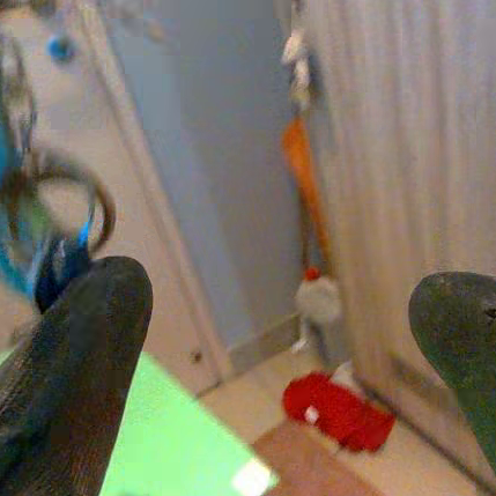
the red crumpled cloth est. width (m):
0.119
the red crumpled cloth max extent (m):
0.265
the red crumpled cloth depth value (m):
1.026
